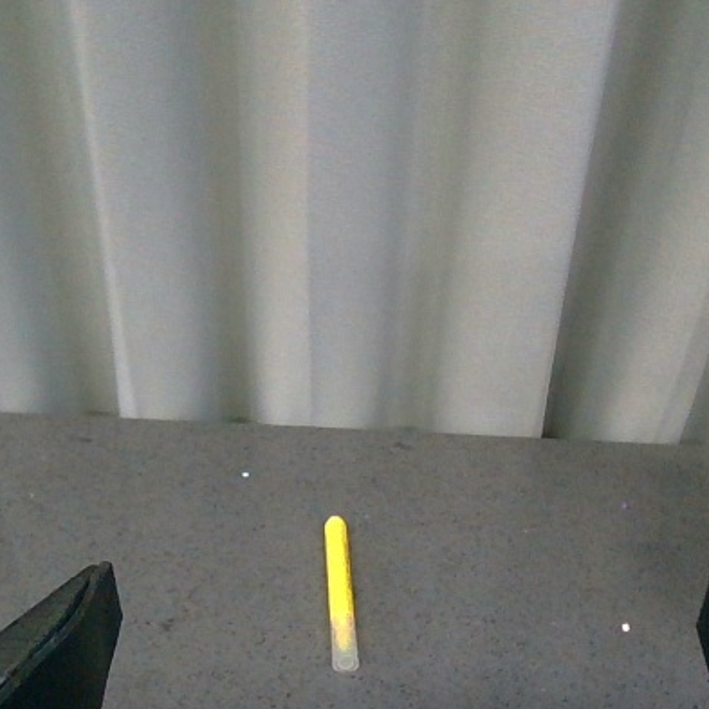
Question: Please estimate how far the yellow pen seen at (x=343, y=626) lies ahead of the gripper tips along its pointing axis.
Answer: 252mm

